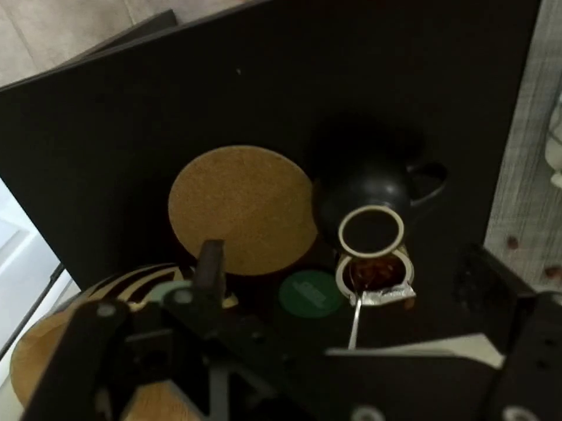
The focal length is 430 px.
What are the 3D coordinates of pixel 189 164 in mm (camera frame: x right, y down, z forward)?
(-104, -52, 482)

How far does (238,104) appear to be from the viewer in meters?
0.450

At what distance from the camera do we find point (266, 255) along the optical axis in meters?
0.551

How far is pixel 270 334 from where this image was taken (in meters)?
0.093

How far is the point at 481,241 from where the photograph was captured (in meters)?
0.535

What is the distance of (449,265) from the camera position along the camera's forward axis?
0.557m

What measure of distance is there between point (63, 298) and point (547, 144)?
111.8cm

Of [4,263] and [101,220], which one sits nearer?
[101,220]

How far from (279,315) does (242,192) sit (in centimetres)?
21.2

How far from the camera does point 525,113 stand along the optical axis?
0.446 metres

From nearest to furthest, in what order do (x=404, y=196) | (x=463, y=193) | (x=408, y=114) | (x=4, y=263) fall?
1. (x=404, y=196)
2. (x=408, y=114)
3. (x=463, y=193)
4. (x=4, y=263)

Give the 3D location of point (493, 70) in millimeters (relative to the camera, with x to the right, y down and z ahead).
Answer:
(203, -134, 424)

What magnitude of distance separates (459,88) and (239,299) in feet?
1.243

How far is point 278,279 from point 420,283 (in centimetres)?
18.7

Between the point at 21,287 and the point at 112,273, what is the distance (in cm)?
68.1

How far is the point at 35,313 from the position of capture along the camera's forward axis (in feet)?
3.432

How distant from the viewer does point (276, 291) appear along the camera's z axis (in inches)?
23.29

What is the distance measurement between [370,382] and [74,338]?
64 mm

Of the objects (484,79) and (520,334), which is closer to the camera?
(520,334)

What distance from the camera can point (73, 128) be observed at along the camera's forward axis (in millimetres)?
469

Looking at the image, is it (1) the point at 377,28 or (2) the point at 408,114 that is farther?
(2) the point at 408,114

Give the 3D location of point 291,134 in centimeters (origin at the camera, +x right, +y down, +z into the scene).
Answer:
(1.1, -8.2, 46.6)

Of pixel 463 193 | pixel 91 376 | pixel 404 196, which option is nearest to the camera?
pixel 91 376
